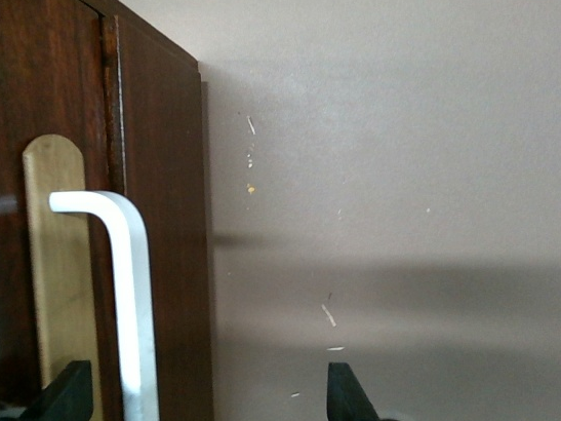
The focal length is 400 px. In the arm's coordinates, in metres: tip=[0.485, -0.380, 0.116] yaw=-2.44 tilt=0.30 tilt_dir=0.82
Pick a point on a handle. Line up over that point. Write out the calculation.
Handle: at (118, 214)
Going straight down, the gripper lands at: (273, 287)
Offset right in the image: about -0.021 m
Offset up in the image: about 0.069 m
Image right, in the arm's axes = (cos(yaw), sin(yaw)) = (cos(-2.44), sin(-2.44)) = (-0.764, -0.645)
Image up, in the arm's axes = (-sin(yaw), cos(yaw)) = (0.645, -0.764)
Move = offset right * image right + offset up * image up = -0.021 * (-0.764, -0.645) + 0.069 * (0.645, -0.764) = (0.061, -0.039) m
Target = tip + move = (0.485, -0.380) + (0.061, -0.039) = (0.546, -0.419) m
Length of the move = sqrt(0.061^2 + (-0.039)^2) = 0.072 m
Lined up before the move (within 0.02 m)? 0.072 >= 0.02, so no
